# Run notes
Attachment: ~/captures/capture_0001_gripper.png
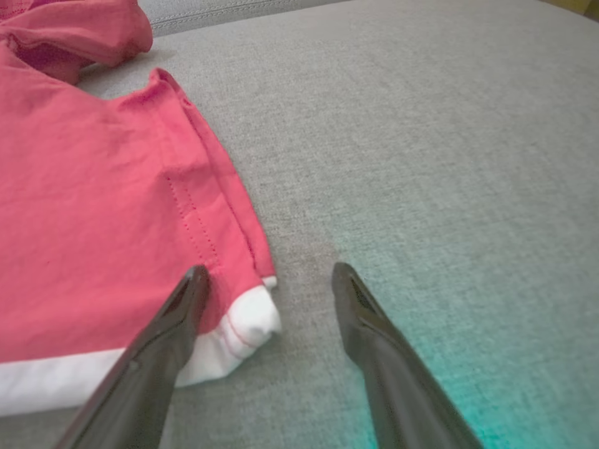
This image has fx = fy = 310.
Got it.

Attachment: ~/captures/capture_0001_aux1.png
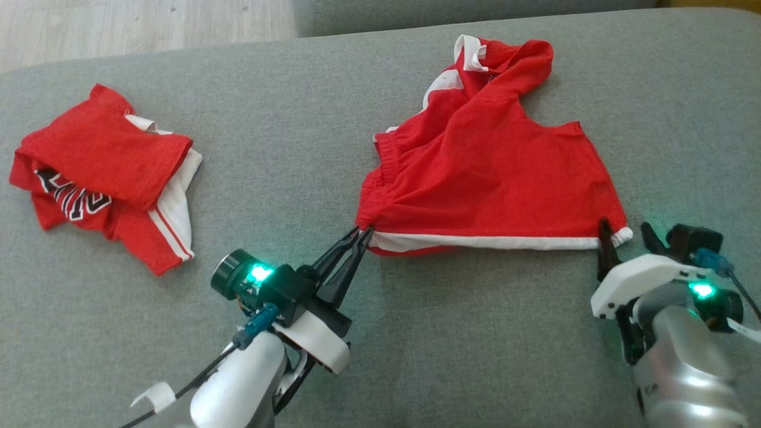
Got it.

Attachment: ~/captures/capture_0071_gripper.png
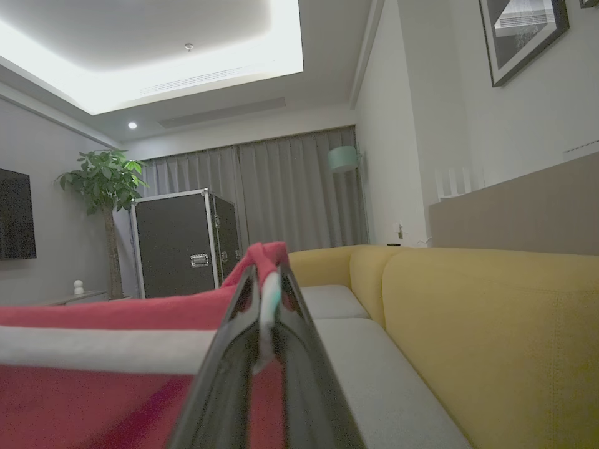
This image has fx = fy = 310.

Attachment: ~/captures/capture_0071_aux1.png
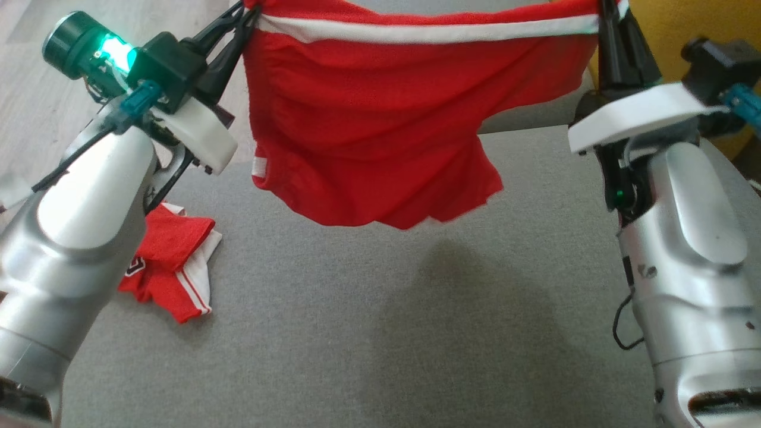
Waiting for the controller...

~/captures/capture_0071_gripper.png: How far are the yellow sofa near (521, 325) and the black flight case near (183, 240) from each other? 95.4 in.
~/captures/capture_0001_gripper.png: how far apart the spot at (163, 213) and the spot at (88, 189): 1.4 in.
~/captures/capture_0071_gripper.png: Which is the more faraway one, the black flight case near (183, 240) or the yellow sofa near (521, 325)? The black flight case.
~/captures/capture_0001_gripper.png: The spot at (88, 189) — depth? 4.6 in.
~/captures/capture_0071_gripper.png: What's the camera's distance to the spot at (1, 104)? 88.1 in.
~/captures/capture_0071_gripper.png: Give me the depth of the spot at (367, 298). 69.1 in.
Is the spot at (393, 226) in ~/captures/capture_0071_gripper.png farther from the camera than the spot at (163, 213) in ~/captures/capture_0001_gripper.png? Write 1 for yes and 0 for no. 1
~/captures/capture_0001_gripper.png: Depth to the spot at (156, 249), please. 4.1 in.
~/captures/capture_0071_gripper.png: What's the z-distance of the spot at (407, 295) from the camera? 43.2 in.
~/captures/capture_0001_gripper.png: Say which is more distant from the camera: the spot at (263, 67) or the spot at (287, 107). The spot at (263, 67).
